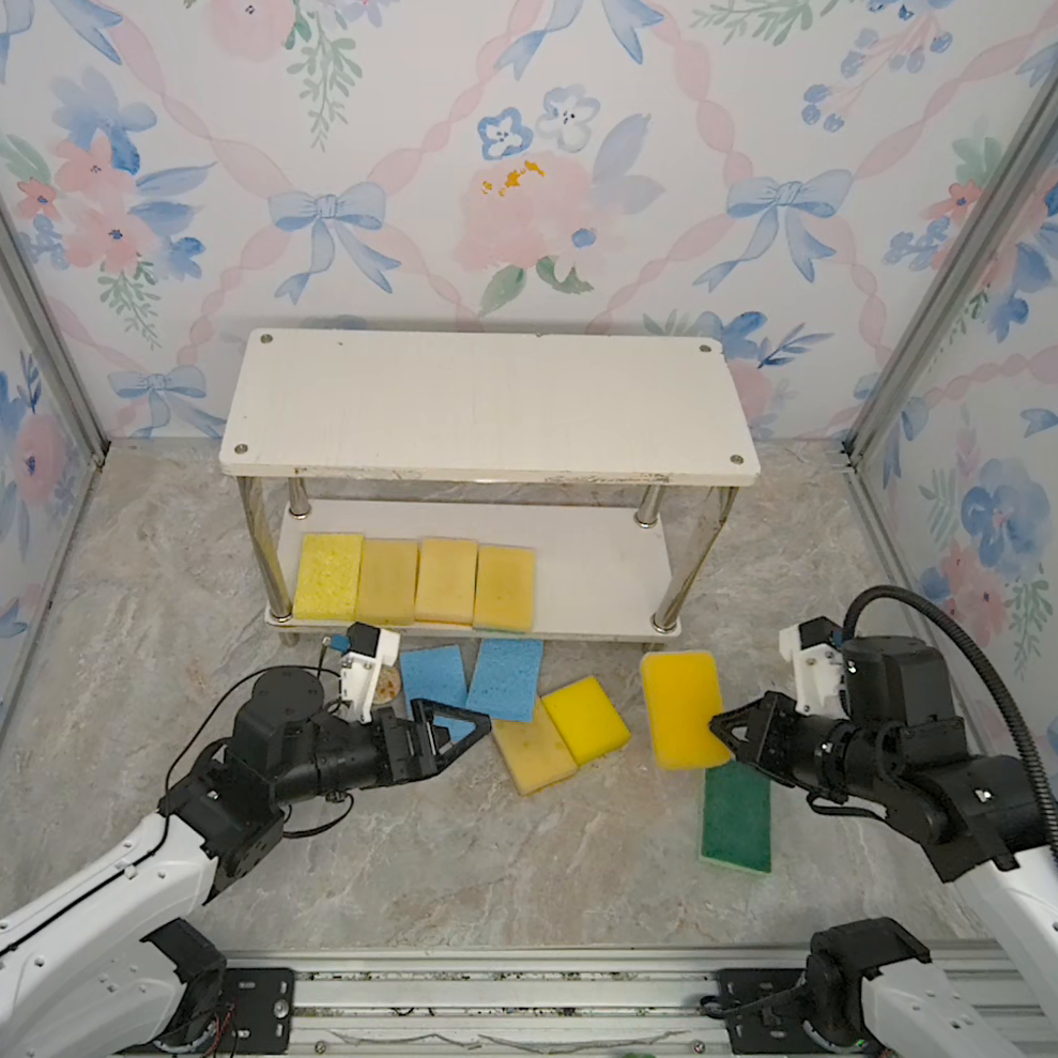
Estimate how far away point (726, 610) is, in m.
1.049
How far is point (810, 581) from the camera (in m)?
1.075
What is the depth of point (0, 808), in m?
0.880
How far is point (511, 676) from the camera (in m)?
0.948
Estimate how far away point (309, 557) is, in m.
1.000
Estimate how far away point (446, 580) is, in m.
0.975
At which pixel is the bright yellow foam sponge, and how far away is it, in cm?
(583, 714), 93.3 cm
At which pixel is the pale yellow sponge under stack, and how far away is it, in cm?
(537, 755), 90.1 cm
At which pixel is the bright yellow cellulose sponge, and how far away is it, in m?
(330, 572), 0.986 m
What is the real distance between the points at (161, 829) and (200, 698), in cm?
40.1
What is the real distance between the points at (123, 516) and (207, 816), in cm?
65.1
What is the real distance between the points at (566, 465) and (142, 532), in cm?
66.1
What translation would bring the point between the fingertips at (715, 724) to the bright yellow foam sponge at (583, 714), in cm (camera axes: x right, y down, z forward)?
-9.5, 2.8, 16.5
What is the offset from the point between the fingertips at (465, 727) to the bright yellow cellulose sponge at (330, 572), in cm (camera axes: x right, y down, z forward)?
-15.8, -13.4, 22.8
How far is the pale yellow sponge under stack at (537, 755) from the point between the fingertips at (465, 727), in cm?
18.1
